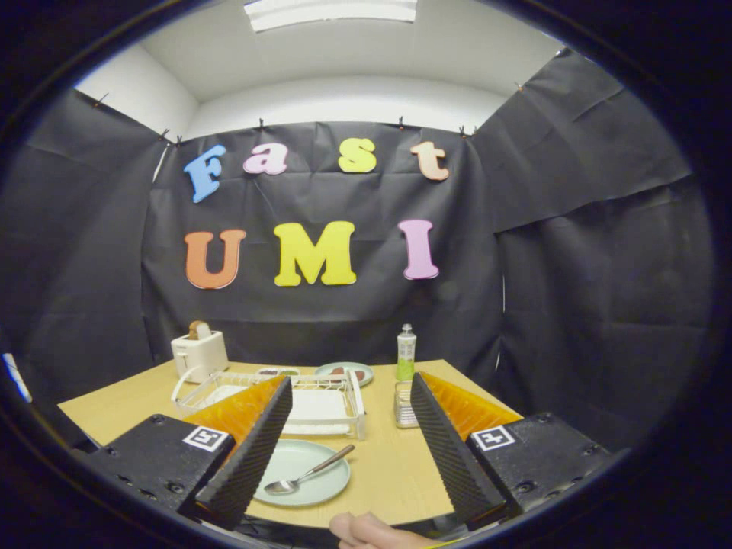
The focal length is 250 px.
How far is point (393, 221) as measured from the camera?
1.07m

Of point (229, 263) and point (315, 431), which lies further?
point (229, 263)

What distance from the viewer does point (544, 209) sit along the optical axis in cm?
74.4

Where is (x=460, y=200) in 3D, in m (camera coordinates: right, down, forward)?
(0.469, -0.419, 1.107)

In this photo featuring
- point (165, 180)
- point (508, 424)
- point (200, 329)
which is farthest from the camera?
point (165, 180)

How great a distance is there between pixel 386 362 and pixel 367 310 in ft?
0.92

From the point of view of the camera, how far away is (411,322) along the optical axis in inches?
40.92

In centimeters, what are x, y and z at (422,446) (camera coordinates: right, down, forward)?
(11.4, 37.2, 34.4)

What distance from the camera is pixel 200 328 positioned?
651 millimetres

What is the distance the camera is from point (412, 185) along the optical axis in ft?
3.56

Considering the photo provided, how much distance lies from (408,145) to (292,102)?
768 millimetres

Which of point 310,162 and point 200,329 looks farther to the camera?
point 310,162

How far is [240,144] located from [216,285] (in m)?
0.83

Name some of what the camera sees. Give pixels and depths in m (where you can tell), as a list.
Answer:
- wooden table (393, 465)
- green bottle (406, 352): 0.723 m
- pale green plate (306, 459): 0.297 m
- white wire dish rack (332, 393)
- white toaster (199, 354): 0.576 m
- small wire basket (403, 408)

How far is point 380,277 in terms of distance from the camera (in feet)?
3.40

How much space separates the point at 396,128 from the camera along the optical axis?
111.2cm

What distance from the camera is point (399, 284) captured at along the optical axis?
1.04 metres

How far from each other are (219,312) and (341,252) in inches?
23.85
